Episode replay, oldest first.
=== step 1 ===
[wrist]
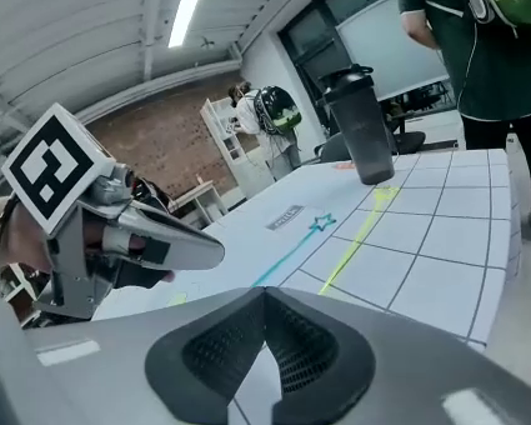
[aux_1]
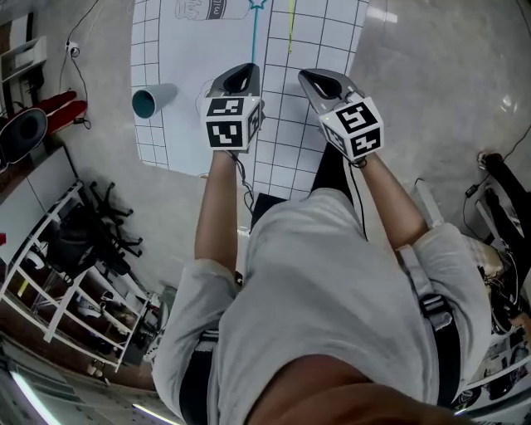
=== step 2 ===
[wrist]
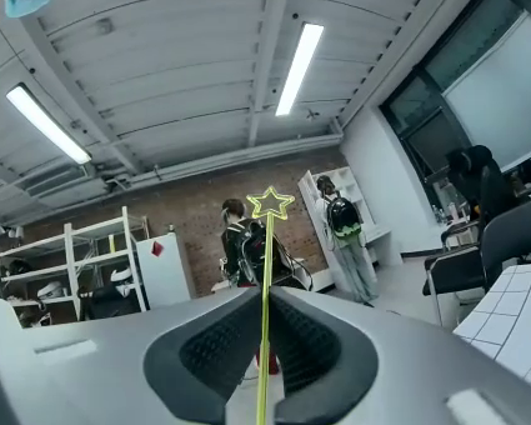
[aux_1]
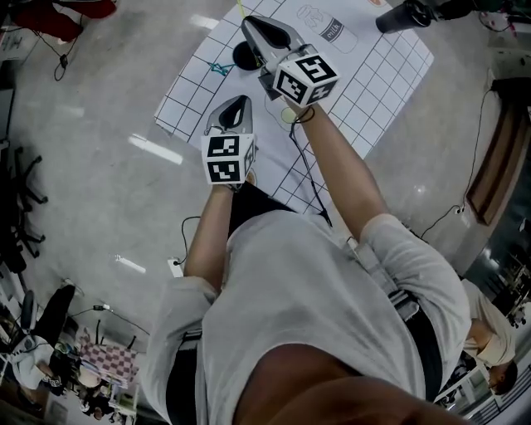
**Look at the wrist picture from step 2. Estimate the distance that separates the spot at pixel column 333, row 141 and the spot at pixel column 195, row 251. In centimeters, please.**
321.2

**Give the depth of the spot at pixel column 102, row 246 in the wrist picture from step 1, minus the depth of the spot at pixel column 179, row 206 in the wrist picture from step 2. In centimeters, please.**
-284.0

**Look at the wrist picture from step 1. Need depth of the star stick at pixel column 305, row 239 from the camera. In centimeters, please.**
28.6

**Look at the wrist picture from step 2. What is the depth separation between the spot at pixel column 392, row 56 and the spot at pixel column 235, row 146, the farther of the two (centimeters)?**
150.3

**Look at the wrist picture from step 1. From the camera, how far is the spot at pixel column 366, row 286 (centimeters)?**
16.6

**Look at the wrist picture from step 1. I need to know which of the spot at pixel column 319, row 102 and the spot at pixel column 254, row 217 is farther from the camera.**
spot at pixel column 319, row 102

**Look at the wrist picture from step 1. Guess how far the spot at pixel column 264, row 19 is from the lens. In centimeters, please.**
214.1

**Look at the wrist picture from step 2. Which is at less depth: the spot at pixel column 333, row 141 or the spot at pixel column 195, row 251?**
spot at pixel column 195, row 251

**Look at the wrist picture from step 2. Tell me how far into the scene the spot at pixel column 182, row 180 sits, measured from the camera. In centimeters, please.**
306.3

